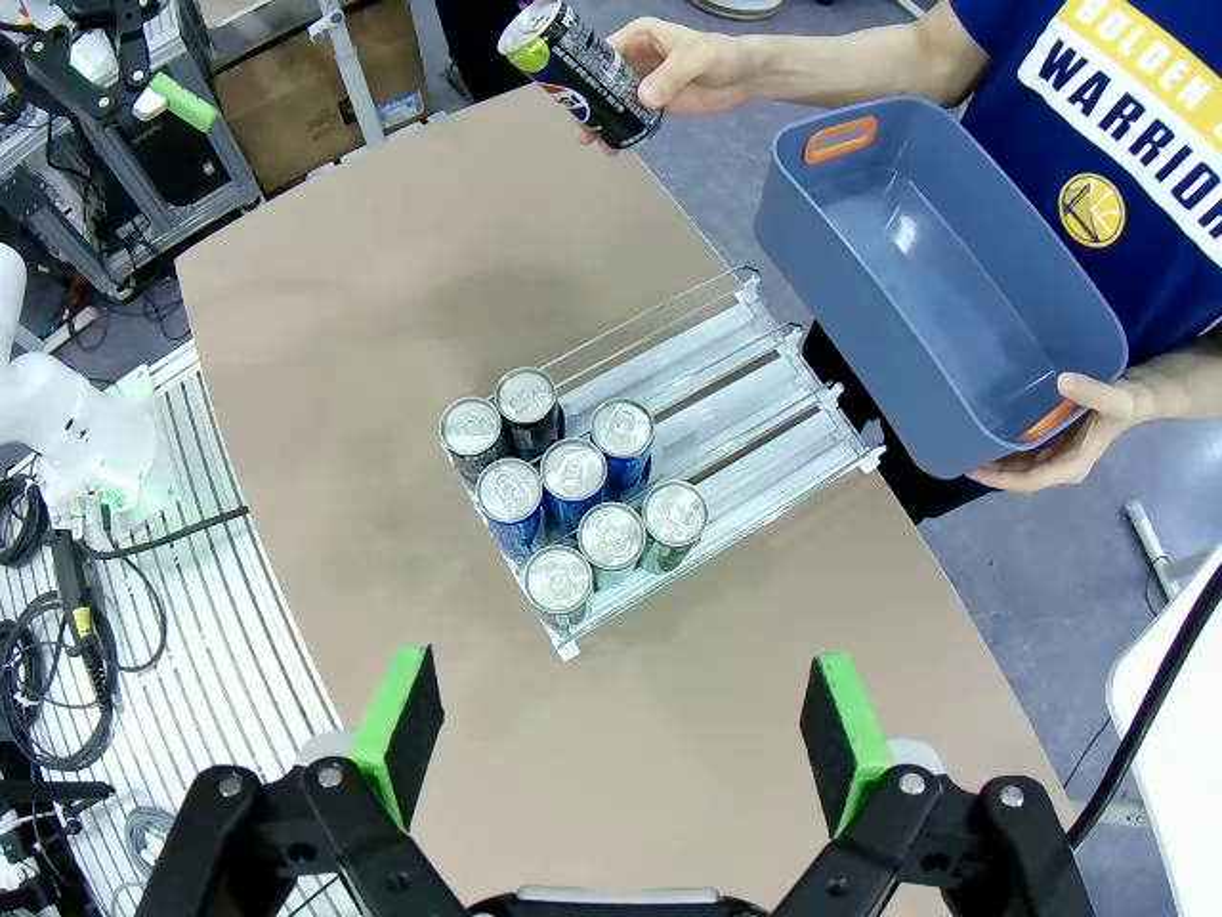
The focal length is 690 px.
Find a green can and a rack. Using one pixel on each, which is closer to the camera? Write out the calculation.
Green can: pixel (676, 511), depth ≈ 52.4 cm
Rack: pixel (753, 428), depth ≈ 69.3 cm
Comparison: 52.4 < 69.3
Closer: green can
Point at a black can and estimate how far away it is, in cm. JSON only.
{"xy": [545, 42], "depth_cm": 34.6}
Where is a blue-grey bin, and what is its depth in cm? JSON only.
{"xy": [948, 295], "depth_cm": 51.3}
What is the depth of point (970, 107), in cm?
50.4
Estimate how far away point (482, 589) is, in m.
0.643
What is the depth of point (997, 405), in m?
0.480
